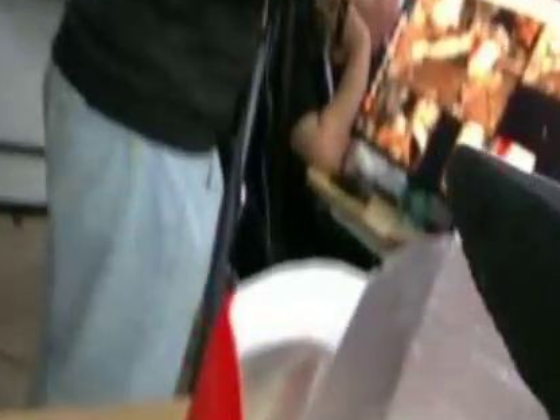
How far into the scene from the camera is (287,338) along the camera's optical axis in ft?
0.950

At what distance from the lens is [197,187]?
1087 mm

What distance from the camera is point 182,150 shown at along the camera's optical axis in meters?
1.054

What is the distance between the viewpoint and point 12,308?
2.249 m

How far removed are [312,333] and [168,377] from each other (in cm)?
89.0

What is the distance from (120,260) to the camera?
1.050 meters

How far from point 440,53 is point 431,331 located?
138.1 cm

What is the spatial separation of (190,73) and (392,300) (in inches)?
29.92

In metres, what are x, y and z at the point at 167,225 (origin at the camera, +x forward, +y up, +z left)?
(1.060, -0.020, 0.186)

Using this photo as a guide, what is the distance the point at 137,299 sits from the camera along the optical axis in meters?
1.073

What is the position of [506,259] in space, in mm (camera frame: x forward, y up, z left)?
(119, -6, -36)

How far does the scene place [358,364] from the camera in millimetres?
307

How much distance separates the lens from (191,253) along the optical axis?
1.105 metres

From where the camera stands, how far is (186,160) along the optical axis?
1.061 metres

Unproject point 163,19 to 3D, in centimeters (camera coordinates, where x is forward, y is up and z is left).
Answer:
(99.1, 21.9, 18.1)
